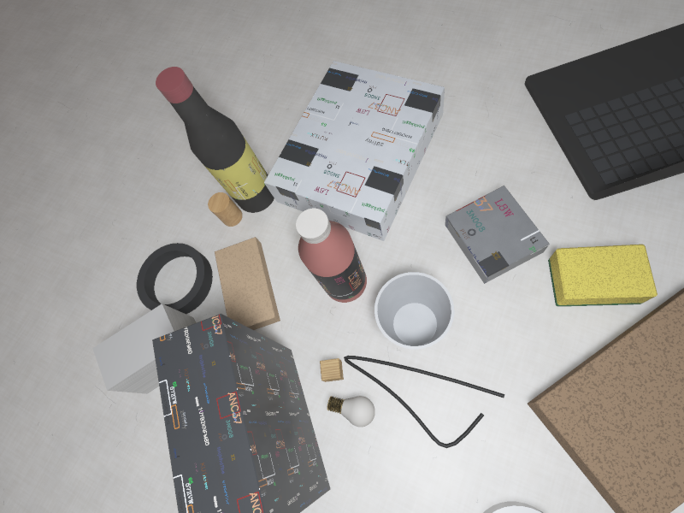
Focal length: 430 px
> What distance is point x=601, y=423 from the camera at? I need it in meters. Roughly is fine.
It's roughly 0.42 m from the lens.
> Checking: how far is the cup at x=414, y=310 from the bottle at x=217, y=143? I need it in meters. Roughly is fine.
It's about 0.30 m.
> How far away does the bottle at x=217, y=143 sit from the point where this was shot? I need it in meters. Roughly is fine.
Roughly 0.47 m.
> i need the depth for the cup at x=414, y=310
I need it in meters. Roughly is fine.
It's 0.52 m away.
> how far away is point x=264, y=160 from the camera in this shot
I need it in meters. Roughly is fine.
Depth: 0.64 m.
